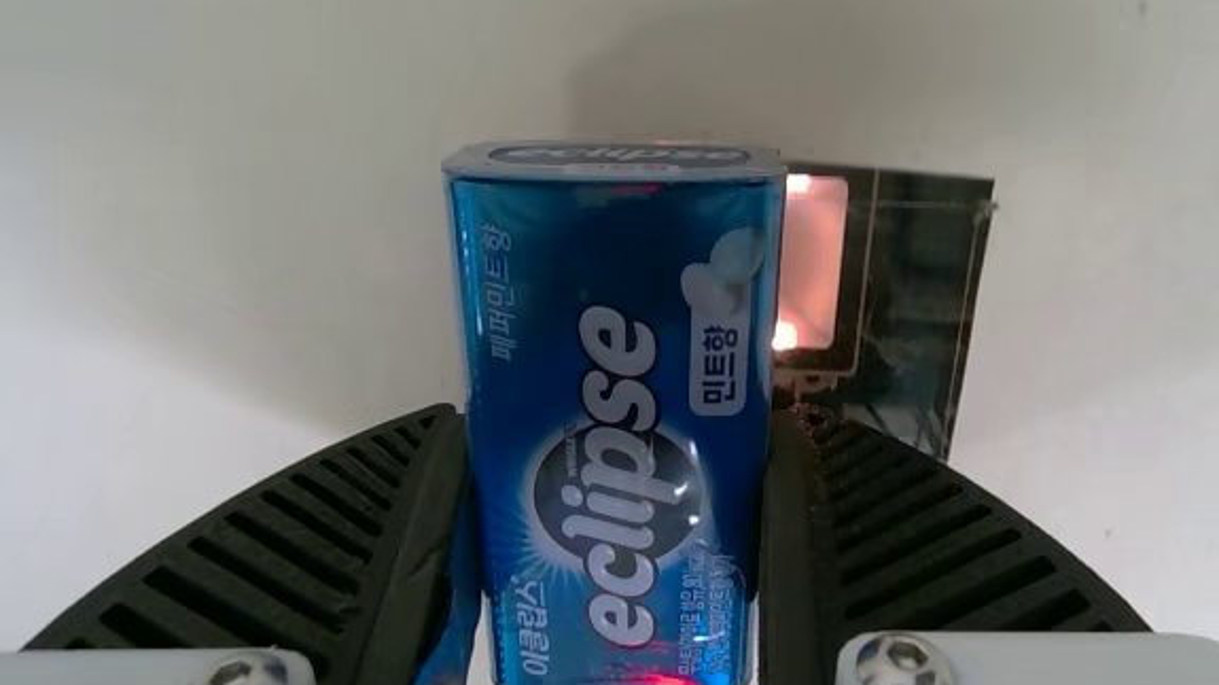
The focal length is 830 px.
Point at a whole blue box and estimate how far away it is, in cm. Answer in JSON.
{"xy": [615, 261], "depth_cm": 9.5}
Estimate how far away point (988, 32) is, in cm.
11.2
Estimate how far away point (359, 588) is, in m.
0.085
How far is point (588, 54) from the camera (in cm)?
11.4
